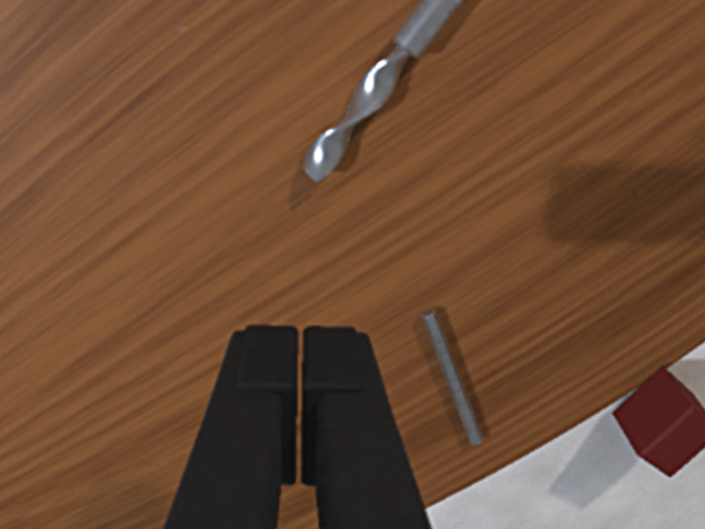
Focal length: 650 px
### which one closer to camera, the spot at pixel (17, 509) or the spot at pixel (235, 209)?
The spot at pixel (235, 209) is closest.

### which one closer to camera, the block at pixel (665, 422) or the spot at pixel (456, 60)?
The spot at pixel (456, 60) is closest.

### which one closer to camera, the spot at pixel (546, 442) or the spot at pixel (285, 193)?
The spot at pixel (285, 193) is closest.

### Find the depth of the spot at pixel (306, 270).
About 19.4cm.

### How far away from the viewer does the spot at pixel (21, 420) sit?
It's 21.4cm away.

